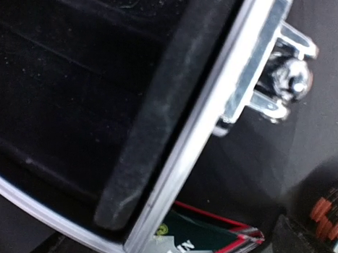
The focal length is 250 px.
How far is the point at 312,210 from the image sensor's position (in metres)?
0.09

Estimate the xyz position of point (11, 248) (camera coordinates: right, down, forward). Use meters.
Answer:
(-0.087, 0.069, 0.107)

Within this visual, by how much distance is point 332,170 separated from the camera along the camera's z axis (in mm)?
86

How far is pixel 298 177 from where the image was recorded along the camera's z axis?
8.7 centimetres

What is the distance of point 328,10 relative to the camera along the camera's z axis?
0.232ft

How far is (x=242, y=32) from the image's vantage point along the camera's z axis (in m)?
0.04

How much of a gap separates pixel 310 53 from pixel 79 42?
0.06m

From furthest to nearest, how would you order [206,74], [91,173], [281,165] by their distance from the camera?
[281,165]
[91,173]
[206,74]

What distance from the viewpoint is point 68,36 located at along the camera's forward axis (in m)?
0.07

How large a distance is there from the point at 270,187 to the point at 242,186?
0.037 feet

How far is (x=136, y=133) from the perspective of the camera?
0.04 m

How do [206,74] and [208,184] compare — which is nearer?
[206,74]

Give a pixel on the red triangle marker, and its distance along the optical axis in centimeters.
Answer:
[197, 251], 8.0 centimeters

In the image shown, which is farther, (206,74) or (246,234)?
(246,234)

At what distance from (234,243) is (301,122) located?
5.1 centimetres

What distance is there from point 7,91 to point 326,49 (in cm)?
11.2

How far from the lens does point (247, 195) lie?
9.0 centimetres

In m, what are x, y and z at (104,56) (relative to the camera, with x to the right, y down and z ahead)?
(-0.019, -0.020, 0.067)
